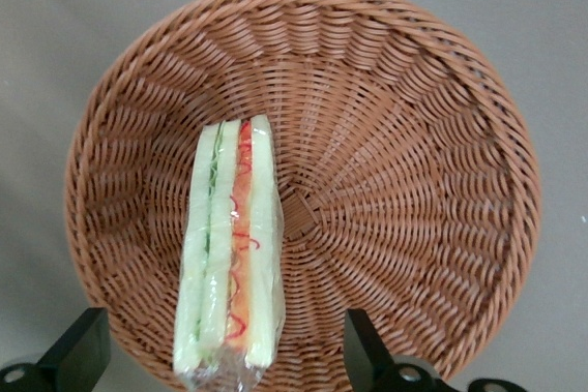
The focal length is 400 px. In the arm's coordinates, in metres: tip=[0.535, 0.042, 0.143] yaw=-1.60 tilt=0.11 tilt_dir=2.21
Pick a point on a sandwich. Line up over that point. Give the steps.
Sandwich: pixel (231, 253)
Where the gripper would land: (243, 265)
Gap right in the image ≈ -0.007 m
Gap up in the image ≈ 0.004 m
Image right, in the arm's axes = (cos(yaw), sin(yaw)) = (cos(-1.60), sin(-1.60)) = (-0.029, -1.000)
Image up, in the arm's axes = (-sin(yaw), cos(yaw)) = (1.000, -0.029)
Move = gap right × image right + gap up × image up = -0.007 × (-0.029, -1.000) + 0.004 × (1.000, -0.029) = (0.004, 0.007) m
New position = tip + move = (0.535, 0.042) + (0.004, 0.007) = (0.539, 0.049) m
Length of the move = √(0.004² + 0.007²) = 0.008 m
Lined up before the move (within 0.02 m)? 0.008 < 0.02, so yes
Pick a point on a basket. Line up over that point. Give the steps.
Basket: pixel (412, 170)
Where the gripper would land: (243, 265)
Gap right in the image ≈ 0.106 m
Gap up in the image ≈ 0.035 m
Image right, in the arm's axes = (cos(yaw), sin(yaw)) = (cos(-1.60), sin(-1.60)) = (-0.029, -1.000)
Image up, in the arm's axes = (-sin(yaw), cos(yaw)) = (1.000, -0.029)
Move = gap right × image right + gap up × image up = 0.106 × (-0.029, -1.000) + 0.035 × (1.000, -0.029) = (0.032, -0.107) m
New position = tip + move = (0.535, 0.042) + (0.032, -0.107) = (0.567, -0.065) m
Length of the move = √(0.032² + (-0.107)²) = 0.112 m
Lined up before the move (within 0.02 m)? 0.112 ≥ 0.02, so no
